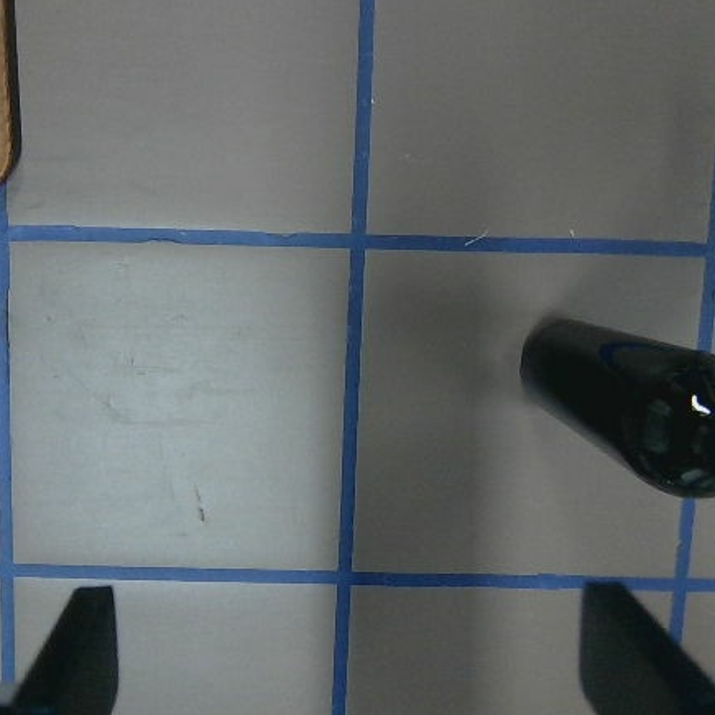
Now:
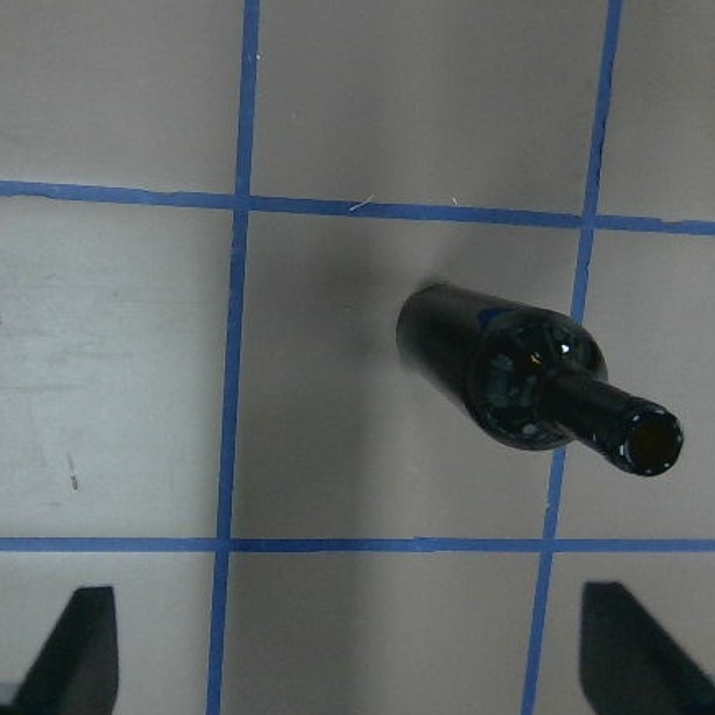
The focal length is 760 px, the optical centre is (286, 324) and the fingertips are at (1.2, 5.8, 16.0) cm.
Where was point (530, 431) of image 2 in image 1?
[690, 477]
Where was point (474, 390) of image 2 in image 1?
[629, 435]
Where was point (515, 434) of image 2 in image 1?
[672, 480]
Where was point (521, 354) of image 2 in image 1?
[679, 398]
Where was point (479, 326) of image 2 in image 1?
[603, 361]
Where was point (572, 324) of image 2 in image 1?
out of view
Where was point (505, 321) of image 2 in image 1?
[654, 363]
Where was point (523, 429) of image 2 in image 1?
[682, 475]
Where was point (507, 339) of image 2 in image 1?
[662, 383]
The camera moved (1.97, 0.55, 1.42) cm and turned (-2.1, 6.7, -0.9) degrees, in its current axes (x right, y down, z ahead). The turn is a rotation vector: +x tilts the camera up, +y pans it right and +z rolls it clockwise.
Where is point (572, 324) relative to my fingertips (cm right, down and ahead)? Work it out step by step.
Match in image 1: out of view, so can't triangulate
Depth by eye ≈ 37.1 cm
Right of the camera = (x − centre x) × depth / focal length = (572 − 286) × 37.1 / 760 = 14.0 cm
Down from the camera = (y − centre y) × depth / focal length = (324 − 324) × 37.1 / 760 = 0.0 cm
Offset = (right, down, depth) − fingertips = (14.0, 0.0, 37.1) − (1.2, 5.8, 16.0) = (12.8, -5.8, 21.1) cm
Between the fingers? no
